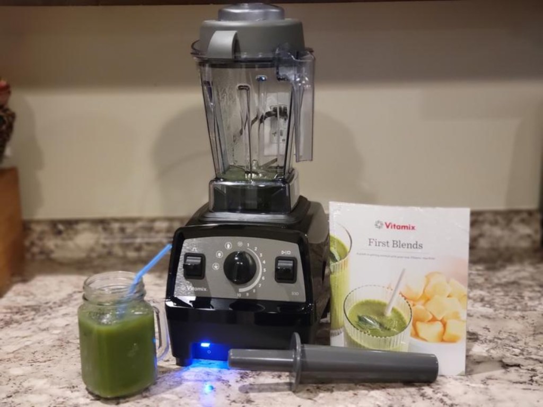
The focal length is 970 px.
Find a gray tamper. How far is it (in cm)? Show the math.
Location: (337, 364)
Endpoints: (228, 358), (436, 368)
Size in the image = sqrt((436 - 228)**2 + (368 - 358)**2) = 208 px
Physical size ~ 25.5 cm
Depth = focal length * physical size / size in the image = 970 * 25.5 / 208 = 118.9 cm
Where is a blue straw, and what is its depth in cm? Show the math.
Location: (148, 267)
Endpoints: (128, 294), (171, 243)
Size in the image = sqrt((171 - 128)**2 + (294 - 243)**2) = 67 px
Physical size ~ 8.0 cm
Depth = focal length * physical size / size in the image = 970 * 8.0 / 67 = 115.8 cm
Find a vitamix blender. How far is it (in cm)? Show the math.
Location: (252, 196)
Endpoints: (242, 345), (263, 6)
Size in the image = sqrt((263 - 242)**2 + (345 - 6)**2) = 340 px
Physical size ~ 43.1 cm
Depth = focal length * physical size / size in the image = 970 * 43.1 / 340 = 123.0 cm
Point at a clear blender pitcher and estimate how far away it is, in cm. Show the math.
Location: (256, 106)
Endpoints: (253, 3), (259, 211)
Size in the image = sqrt((259 - 253)**2 + (211 - 3)**2) = 208 px
Physical size ~ 28.1 cm
Depth = focal length * physical size / size in the image = 970 * 28.1 / 208 = 131.0 cm
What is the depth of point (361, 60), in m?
1.55
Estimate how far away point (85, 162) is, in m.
1.61
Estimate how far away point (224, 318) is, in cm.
121.3
